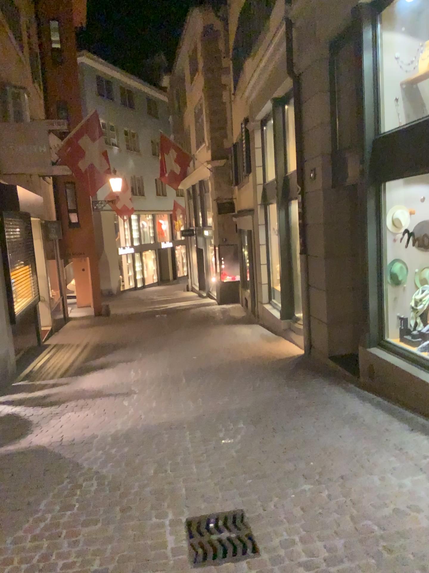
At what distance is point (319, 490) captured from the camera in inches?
125

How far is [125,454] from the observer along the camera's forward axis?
401 centimetres

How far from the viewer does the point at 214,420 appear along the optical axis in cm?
470

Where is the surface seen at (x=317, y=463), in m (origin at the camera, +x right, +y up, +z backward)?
(0.78, -1.37, -3.58)

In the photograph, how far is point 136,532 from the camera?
283 cm

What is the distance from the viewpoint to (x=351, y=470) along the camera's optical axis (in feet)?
11.2

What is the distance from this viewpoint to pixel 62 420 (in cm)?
495

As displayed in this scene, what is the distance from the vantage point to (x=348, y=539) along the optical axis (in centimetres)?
261

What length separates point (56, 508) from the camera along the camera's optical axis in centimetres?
317

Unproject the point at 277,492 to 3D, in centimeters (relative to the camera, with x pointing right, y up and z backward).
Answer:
(43, -142, -319)

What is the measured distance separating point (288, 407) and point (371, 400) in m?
0.85

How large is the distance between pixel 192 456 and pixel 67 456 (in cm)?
108

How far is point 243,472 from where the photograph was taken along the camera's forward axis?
11.6 feet

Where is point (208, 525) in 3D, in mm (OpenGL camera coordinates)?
(-35, -1485, -2877)
